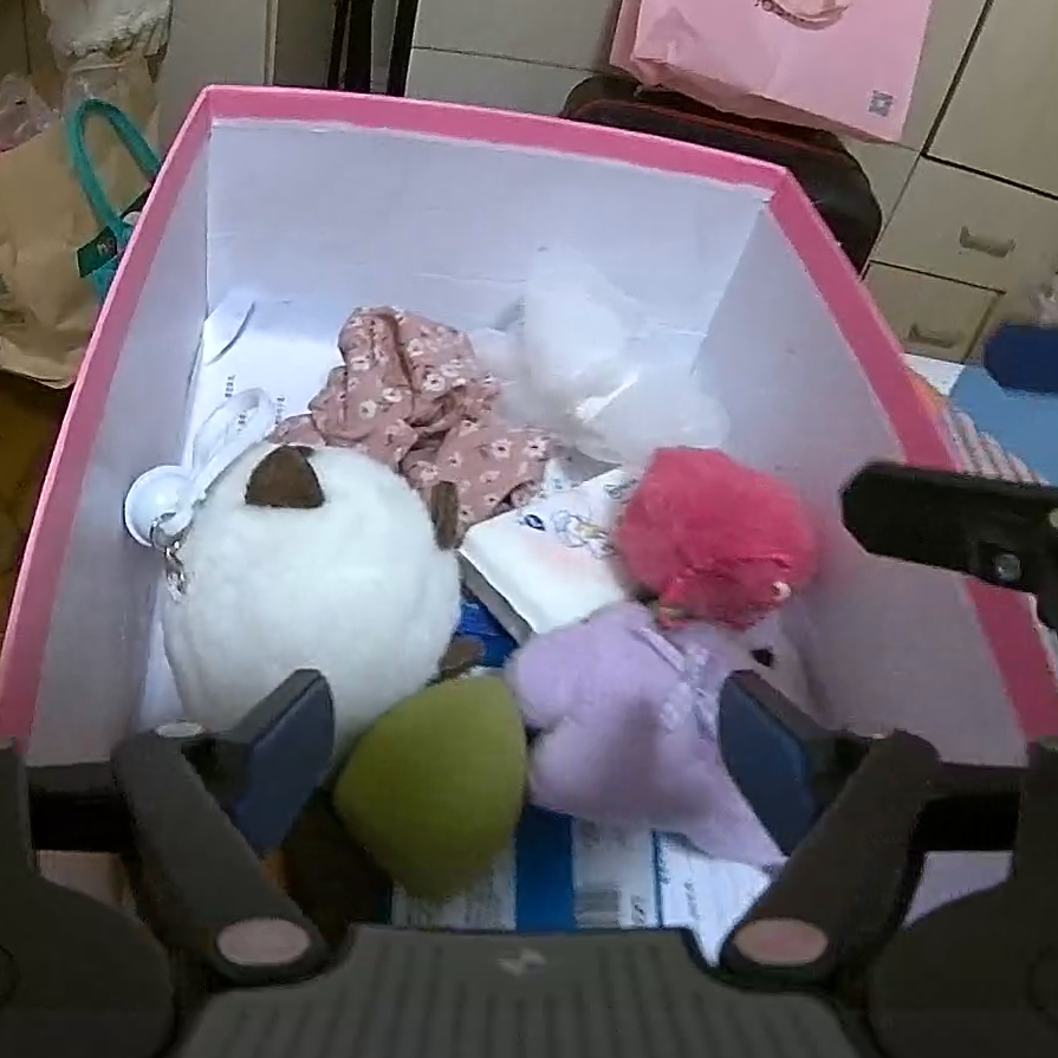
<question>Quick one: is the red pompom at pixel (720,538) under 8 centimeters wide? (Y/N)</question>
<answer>Y</answer>
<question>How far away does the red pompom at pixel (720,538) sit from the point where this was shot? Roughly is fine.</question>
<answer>23 centimeters</answer>
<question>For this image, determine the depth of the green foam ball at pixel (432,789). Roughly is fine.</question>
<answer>18 centimeters</answer>
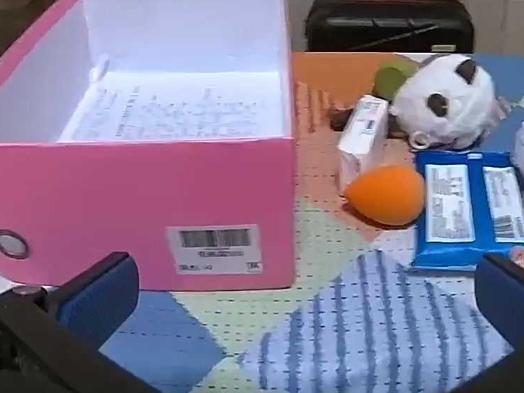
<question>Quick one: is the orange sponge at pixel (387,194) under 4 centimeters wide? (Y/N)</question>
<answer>N</answer>
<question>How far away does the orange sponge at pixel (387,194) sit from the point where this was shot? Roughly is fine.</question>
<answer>34 centimeters</answer>
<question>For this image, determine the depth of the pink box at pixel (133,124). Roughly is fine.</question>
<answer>46 centimeters</answer>
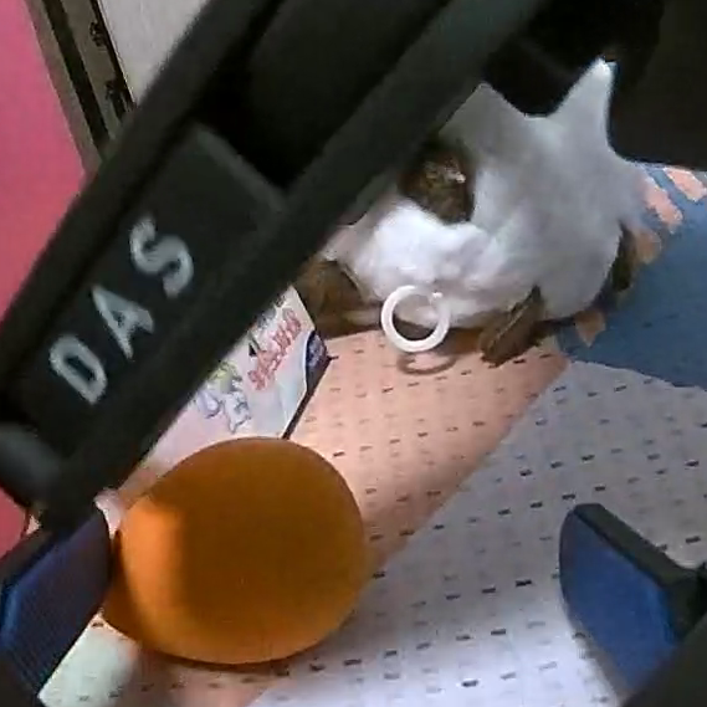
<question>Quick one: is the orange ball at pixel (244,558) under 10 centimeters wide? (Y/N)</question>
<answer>Y</answer>
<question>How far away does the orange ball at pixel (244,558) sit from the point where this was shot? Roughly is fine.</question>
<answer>15 centimeters</answer>
